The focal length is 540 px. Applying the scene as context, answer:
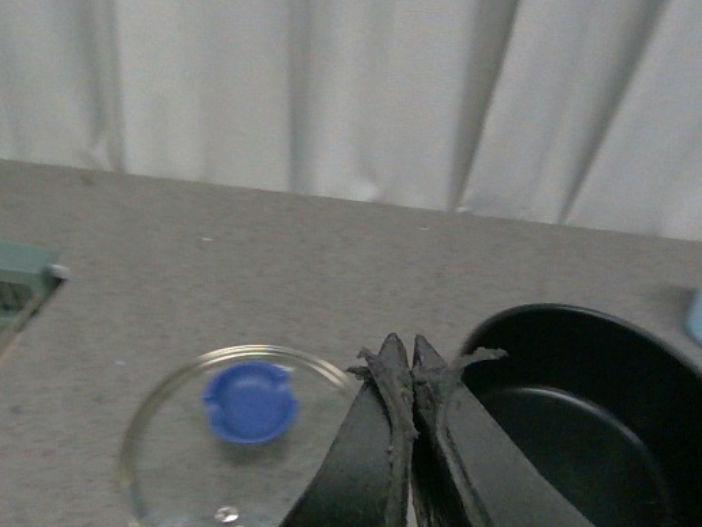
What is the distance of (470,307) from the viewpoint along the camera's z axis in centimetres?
50.8

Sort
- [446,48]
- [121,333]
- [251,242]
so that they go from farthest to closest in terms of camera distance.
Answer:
1. [251,242]
2. [446,48]
3. [121,333]

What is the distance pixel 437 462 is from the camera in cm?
7.7

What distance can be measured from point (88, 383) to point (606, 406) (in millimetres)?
387

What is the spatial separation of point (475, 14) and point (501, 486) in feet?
1.699

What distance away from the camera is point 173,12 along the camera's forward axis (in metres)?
0.529

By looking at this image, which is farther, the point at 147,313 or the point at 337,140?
the point at 337,140

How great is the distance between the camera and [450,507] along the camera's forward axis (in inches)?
2.88

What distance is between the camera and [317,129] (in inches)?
23.79

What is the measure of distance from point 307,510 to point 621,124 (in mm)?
579

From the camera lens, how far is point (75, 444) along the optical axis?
0.365 metres

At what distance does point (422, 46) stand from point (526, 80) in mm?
105

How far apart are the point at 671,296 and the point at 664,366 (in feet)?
0.730

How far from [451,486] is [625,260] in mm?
591

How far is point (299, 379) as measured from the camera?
0.421 meters

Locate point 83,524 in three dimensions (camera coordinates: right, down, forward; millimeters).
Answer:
(-159, 156, 322)

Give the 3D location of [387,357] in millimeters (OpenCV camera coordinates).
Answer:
(6, 16, 91)

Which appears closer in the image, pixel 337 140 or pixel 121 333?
pixel 121 333

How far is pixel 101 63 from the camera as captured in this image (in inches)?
23.01

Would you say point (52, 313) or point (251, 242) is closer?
point (52, 313)

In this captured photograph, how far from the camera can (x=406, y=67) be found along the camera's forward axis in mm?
535

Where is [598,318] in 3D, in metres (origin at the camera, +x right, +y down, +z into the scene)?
(0.170, 0.038, 0.372)

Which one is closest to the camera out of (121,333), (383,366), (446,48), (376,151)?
(383,366)
